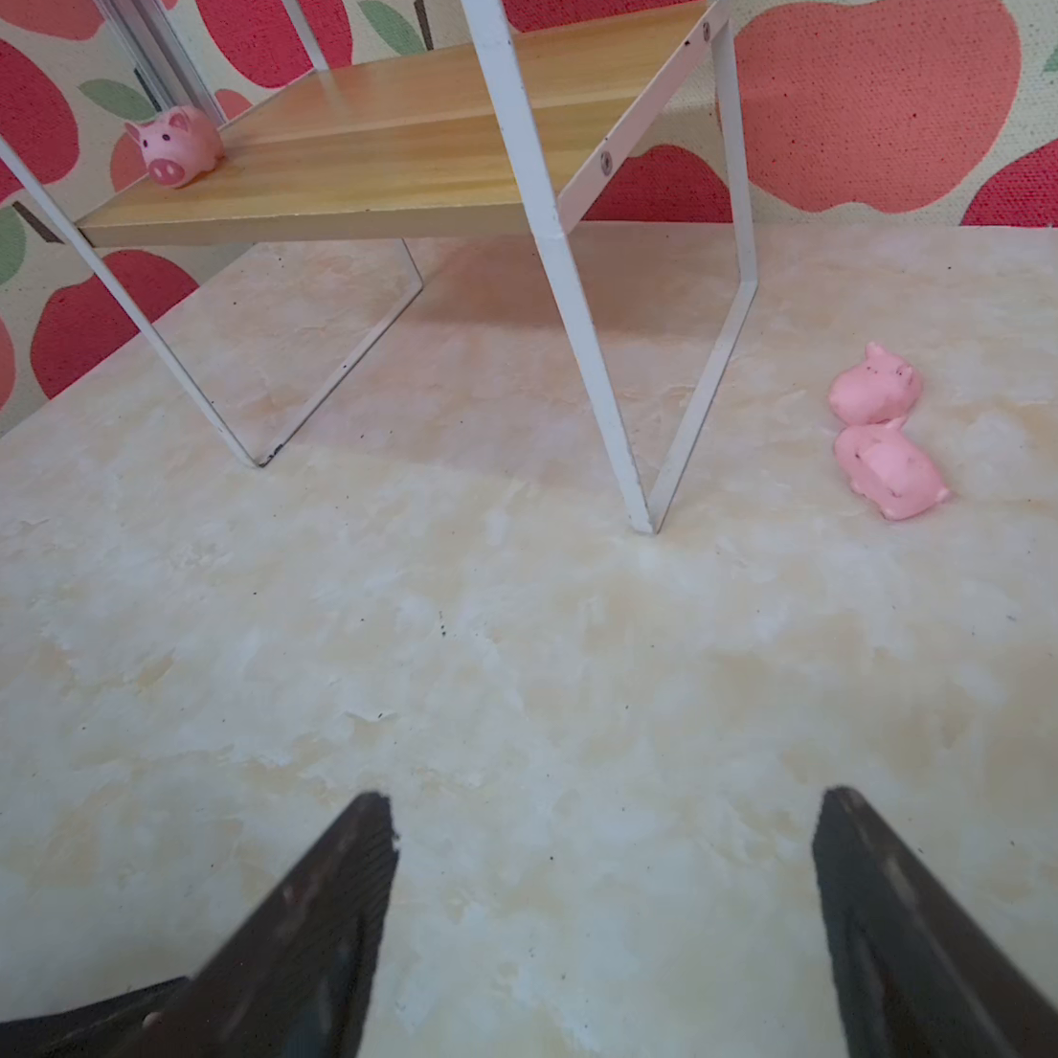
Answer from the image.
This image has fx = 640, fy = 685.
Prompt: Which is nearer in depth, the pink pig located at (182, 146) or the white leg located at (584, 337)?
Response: The white leg.

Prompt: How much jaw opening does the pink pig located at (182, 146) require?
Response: 3.8 centimeters.

